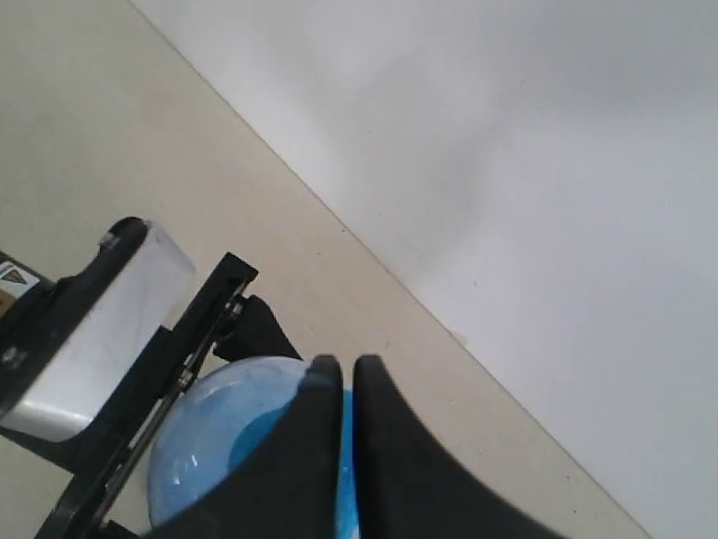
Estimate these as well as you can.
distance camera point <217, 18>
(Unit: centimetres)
66.0 centimetres

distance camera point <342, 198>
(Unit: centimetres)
58.7 centimetres

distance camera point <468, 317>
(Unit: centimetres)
50.0 centimetres

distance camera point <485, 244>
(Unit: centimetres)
45.6 centimetres

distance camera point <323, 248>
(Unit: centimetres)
56.7 centimetres

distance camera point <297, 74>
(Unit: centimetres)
57.4 centimetres

